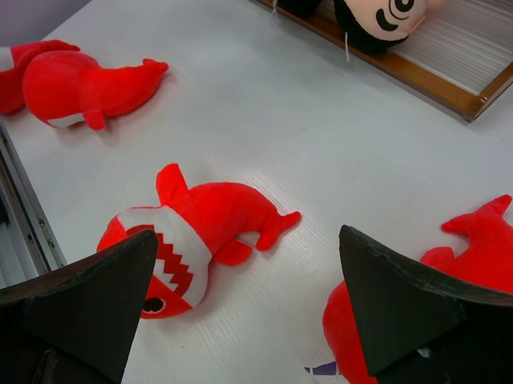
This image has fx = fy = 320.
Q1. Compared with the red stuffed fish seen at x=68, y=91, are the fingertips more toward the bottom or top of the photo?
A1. The fingertips are closer to the bottom edge than the red stuffed fish seen at x=68, y=91.

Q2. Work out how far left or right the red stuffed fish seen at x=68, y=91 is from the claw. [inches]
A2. My estimate is 10.5 inches to the left.

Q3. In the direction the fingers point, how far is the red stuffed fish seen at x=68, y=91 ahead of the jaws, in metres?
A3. About 0.324 metres.

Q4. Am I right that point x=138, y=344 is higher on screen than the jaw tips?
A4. No.

